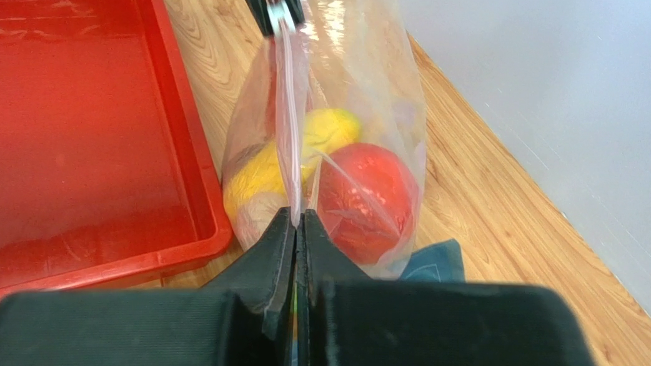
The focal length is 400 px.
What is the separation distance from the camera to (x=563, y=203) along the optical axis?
1.740 feet

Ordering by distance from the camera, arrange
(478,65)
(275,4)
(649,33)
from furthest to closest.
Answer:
(478,65) > (649,33) > (275,4)

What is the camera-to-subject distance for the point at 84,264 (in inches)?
13.17

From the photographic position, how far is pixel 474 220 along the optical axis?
0.489m

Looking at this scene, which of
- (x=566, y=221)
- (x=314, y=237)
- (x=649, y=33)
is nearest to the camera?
(x=314, y=237)

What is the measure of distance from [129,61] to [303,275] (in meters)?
0.467

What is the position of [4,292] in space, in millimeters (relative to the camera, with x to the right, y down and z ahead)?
(-212, 73, 249)

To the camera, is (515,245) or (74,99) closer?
(74,99)

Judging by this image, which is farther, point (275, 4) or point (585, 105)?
point (585, 105)

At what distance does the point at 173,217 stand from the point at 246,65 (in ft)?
0.774

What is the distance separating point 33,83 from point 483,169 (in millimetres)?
546

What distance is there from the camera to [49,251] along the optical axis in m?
0.332

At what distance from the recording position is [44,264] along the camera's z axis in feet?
1.067

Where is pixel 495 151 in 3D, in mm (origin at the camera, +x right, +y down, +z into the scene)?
(229, -43, 563)

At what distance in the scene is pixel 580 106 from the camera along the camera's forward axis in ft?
1.571

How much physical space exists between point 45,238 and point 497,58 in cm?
56.0

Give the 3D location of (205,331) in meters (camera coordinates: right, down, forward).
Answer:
(-0.010, 0.013, 0.034)

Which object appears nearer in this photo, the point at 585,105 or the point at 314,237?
the point at 314,237

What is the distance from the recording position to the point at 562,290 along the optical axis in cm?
47.3

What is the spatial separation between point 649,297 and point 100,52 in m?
0.694

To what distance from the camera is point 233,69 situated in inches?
20.02

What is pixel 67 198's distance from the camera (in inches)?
14.12

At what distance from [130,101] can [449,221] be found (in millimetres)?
389
